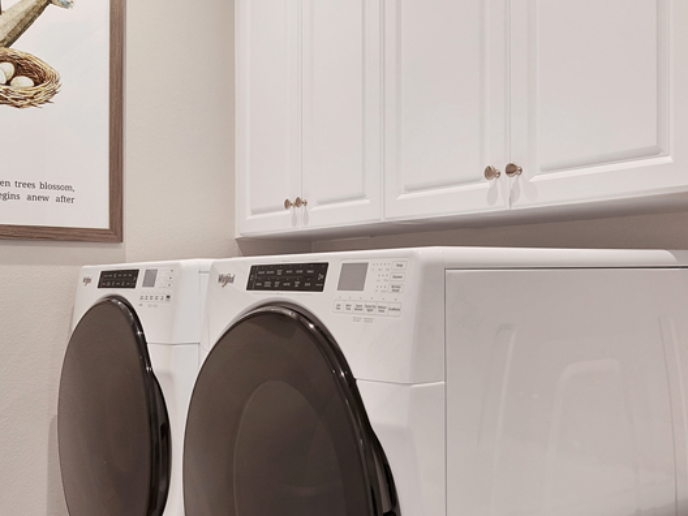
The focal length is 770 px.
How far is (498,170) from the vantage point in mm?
1567

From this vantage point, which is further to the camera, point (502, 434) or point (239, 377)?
point (239, 377)

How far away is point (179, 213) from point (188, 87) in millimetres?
397

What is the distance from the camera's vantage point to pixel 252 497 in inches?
48.4

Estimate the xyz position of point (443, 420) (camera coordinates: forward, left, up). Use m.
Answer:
(1.02, -0.14, -0.22)

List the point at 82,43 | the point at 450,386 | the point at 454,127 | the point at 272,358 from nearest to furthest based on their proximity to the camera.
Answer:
the point at 450,386
the point at 272,358
the point at 454,127
the point at 82,43

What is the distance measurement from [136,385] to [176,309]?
209 millimetres

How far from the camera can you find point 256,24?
2456 mm

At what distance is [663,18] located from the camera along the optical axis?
1.25 meters

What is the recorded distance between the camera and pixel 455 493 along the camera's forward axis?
3.36 feet

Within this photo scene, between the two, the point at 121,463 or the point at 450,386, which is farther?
the point at 121,463

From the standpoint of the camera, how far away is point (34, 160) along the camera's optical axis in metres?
2.23

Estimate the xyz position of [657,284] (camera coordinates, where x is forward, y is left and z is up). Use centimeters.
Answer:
(133, -56, -5)

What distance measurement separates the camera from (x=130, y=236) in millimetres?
2386

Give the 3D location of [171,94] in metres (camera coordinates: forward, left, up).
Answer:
(2.48, 0.53, 0.50)

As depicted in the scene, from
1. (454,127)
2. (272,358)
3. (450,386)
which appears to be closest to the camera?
(450,386)

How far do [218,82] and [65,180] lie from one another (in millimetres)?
602

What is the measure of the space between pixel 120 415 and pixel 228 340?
0.54 metres

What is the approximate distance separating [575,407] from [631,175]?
0.41 m

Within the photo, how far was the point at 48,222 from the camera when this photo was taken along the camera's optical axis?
7.35 ft

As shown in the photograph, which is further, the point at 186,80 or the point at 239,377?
the point at 186,80

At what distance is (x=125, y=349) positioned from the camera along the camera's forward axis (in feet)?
5.75

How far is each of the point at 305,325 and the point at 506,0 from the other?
2.65 ft
